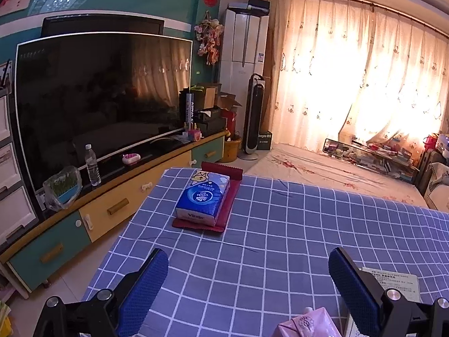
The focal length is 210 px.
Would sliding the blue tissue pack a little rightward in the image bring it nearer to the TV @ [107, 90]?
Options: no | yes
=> no
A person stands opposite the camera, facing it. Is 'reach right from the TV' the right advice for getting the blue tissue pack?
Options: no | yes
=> no
